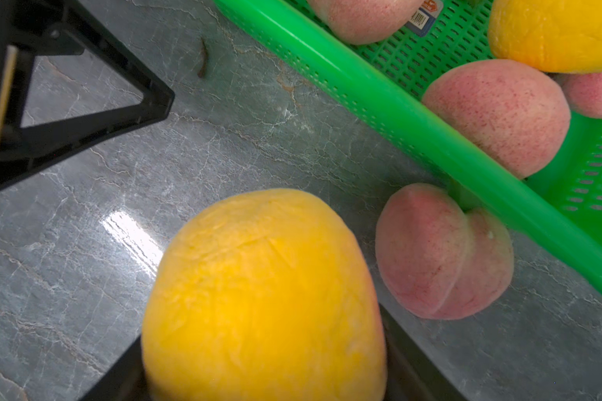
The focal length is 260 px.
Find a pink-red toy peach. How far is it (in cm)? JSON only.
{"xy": [441, 253], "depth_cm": 13.6}
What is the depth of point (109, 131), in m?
0.115
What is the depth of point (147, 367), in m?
0.069
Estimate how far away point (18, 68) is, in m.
0.074
